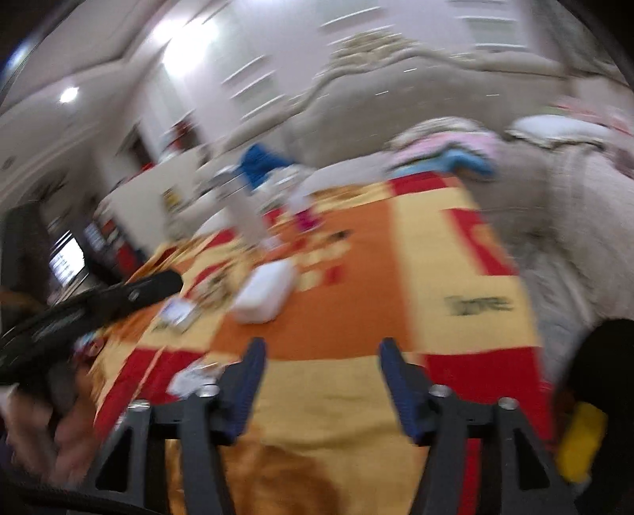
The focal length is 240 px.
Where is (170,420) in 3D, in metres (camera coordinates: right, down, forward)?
(-0.051, 0.048, 0.062)

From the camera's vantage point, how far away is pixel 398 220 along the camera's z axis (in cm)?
35.3

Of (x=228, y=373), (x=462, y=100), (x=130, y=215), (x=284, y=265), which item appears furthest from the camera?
(x=130, y=215)

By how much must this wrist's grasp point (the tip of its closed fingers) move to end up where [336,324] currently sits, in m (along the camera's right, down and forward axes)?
(0.016, 0.006, 0.109)

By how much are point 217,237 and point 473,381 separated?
0.735 meters

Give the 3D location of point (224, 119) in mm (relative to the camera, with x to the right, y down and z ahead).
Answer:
(-882, -1508, 1793)

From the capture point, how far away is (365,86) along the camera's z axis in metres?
1.125

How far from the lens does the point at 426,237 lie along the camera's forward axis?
291 mm

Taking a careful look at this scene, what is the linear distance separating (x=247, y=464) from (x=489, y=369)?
0.656 feet

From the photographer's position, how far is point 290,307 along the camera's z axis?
292 mm

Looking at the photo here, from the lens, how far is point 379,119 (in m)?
1.223

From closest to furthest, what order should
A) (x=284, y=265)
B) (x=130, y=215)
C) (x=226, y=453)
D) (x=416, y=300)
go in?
1. (x=226, y=453)
2. (x=416, y=300)
3. (x=284, y=265)
4. (x=130, y=215)

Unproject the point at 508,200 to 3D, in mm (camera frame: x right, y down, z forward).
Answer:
(783, -333, 736)

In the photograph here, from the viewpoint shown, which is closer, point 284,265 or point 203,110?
point 284,265

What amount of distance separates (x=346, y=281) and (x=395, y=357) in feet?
0.616

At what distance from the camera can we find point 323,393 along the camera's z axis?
18.0cm

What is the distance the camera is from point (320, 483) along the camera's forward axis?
12.1 centimetres

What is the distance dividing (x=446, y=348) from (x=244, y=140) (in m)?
2.155

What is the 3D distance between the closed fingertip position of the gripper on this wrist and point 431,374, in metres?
0.091

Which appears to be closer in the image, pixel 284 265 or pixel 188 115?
pixel 284 265

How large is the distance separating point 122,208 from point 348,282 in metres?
1.896

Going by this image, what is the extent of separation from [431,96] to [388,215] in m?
1.282

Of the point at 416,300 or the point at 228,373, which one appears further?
the point at 416,300

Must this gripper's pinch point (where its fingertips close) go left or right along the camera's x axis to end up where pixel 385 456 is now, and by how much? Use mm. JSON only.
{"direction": "right", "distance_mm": 41}

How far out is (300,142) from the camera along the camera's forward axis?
1557mm

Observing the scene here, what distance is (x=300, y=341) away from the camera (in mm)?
240

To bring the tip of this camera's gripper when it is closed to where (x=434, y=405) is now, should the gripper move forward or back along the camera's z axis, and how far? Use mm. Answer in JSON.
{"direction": "back", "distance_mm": 61}
